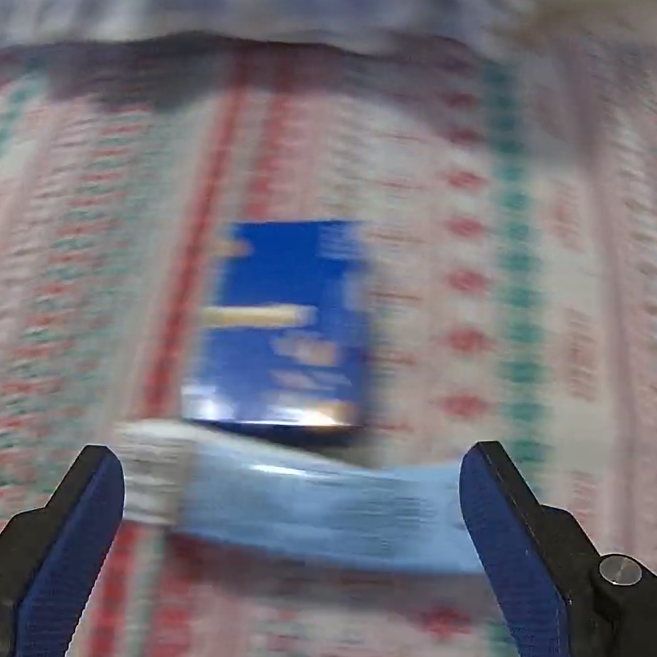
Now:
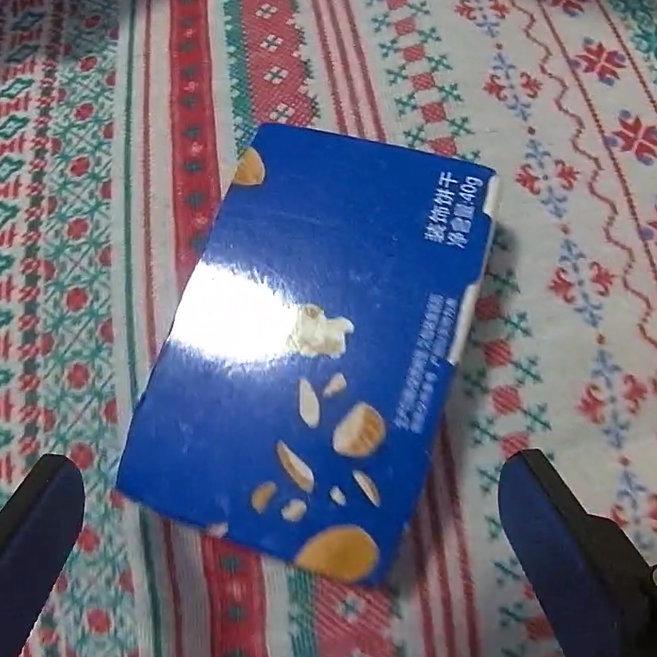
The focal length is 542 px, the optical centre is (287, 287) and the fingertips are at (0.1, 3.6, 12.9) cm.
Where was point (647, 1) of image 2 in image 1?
[523, 147]
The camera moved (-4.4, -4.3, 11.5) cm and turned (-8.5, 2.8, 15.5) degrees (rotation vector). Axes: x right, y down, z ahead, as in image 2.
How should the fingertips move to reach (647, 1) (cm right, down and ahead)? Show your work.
Same point in image 1: (523, 147)
Lens distortion: too large to triangulate
Depth ≈ 14.3 cm
Right of the camera ≈ 13.0 cm
Down from the camera ≈ -10.3 cm
Offset = (right, down, depth) - fingertips = (13.0, -10.3, 14.3) - (0.1, 3.6, 12.9) = (12.9, -13.9, 1.4) cm
Would the fingertips close on that exact spot? no
